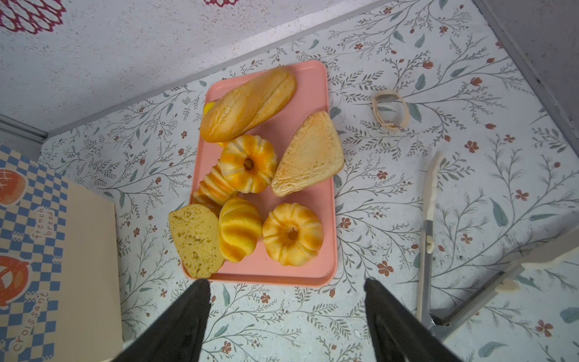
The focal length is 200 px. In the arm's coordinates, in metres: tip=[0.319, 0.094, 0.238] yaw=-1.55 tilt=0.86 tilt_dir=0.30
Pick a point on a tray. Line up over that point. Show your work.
Tray: pixel (316, 78)
Where the gripper would land: (332, 266)
Offset right in the image: about -0.005 m
Offset up in the image: about 0.317 m
Image right, in the arm's axes = (cos(yaw), sin(yaw)) = (cos(-1.55), sin(-1.55)) = (0.021, -1.000)
Image up, in the arm's axes = (-sin(yaw), cos(yaw)) = (1.000, 0.021)
Move = offset right * image right + offset up * image up = -0.005 * (0.021, -1.000) + 0.317 * (1.000, 0.021) = (0.317, 0.012) m
Goal = tip + move = (0.319, 0.094) + (0.317, 0.012) = (0.636, 0.106) m
Distance to move = sqrt(0.317^2 + 0.012^2) = 0.317 m
Lined up already (within 0.02 m)? 0.317 >= 0.02, so no
